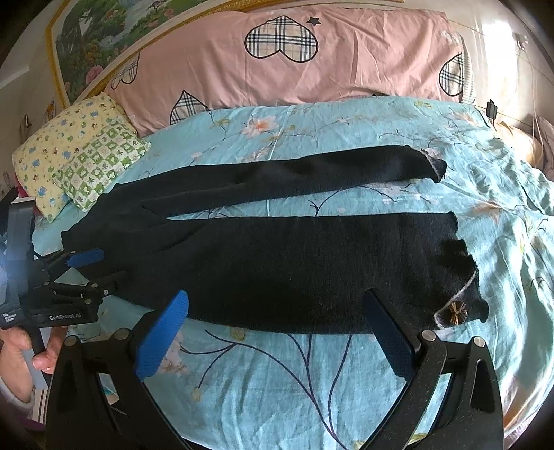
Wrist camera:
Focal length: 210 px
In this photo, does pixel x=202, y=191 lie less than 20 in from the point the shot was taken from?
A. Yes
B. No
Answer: A
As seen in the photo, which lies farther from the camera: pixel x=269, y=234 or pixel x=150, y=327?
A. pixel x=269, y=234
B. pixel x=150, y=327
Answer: A
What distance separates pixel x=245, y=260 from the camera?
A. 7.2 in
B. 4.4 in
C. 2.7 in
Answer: A
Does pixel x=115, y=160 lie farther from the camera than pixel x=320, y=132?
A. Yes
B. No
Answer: A
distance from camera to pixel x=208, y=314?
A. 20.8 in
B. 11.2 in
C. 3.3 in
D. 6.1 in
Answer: D
